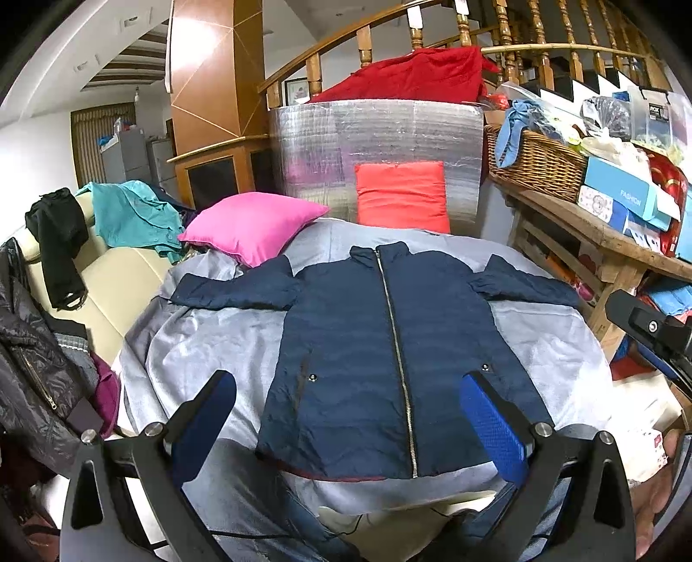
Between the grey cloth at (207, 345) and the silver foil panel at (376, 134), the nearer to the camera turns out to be the grey cloth.
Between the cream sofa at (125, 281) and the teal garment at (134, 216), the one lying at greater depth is the teal garment.
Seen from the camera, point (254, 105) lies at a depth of 0.959 m.
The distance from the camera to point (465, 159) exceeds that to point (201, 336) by 0.460 m.
